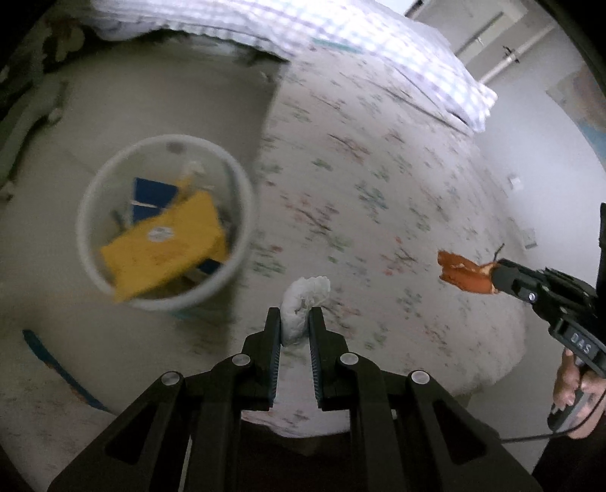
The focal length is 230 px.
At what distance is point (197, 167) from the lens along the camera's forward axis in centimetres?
24.3

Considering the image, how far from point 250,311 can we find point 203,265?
0.201ft

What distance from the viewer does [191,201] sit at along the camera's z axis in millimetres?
204

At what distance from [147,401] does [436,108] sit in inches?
22.52

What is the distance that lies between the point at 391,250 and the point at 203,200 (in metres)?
0.204

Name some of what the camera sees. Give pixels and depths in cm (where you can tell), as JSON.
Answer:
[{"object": "crumpled white tissue", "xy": [305, 302]}, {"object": "floor", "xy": [170, 94], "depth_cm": 54.9}, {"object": "yellow package", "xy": [166, 242], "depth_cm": 18.4}, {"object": "bed", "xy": [378, 189], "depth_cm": 26.5}, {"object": "orange peel", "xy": [459, 273]}]

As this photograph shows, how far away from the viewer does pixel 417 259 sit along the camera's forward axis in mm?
259

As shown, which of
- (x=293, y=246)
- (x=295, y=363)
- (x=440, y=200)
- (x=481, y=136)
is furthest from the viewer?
(x=481, y=136)

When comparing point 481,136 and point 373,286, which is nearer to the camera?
point 373,286

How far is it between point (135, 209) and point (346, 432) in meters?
0.312

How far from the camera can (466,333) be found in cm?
26.6

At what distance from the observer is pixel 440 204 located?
311mm

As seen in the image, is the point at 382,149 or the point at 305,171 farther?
the point at 382,149

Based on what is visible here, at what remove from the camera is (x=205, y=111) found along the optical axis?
578mm

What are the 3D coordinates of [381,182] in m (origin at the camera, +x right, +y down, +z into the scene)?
(0.106, -0.091, 0.270)

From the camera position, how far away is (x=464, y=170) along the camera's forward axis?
394 mm

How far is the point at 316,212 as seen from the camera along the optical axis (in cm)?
22.9

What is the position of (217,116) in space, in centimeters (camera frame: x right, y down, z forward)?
(-24.0, -42.2, 58.9)
